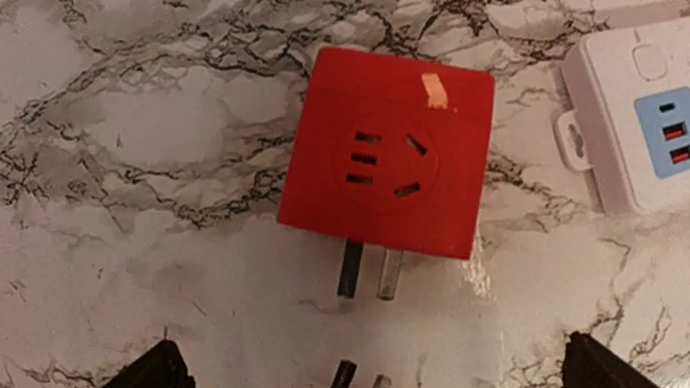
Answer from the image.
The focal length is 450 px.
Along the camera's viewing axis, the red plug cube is 0.131 meters out.
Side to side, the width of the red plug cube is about 0.057 meters.
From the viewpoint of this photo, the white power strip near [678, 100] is 0.159 meters away.
